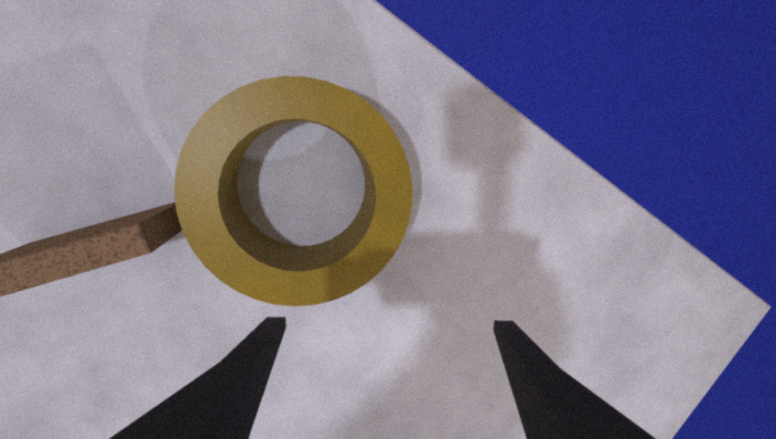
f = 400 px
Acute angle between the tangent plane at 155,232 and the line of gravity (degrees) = 0
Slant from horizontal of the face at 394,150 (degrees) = 0
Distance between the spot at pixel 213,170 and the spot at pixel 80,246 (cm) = 6.1
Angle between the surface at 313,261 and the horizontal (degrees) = 90
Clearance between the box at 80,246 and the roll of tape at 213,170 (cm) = 0.8
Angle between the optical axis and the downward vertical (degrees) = 16
